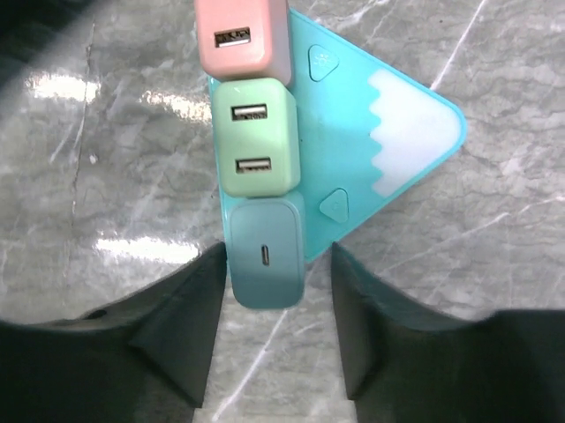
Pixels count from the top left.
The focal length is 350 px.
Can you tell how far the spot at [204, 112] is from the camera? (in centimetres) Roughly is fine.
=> 19 cm.
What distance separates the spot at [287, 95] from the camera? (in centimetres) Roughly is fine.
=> 12 cm.
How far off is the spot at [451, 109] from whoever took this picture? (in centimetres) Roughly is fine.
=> 15 cm.
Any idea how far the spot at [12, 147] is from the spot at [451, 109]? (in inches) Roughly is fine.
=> 9 in.
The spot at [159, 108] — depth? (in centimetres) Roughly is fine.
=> 19 cm.
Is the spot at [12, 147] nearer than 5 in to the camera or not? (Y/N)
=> N.
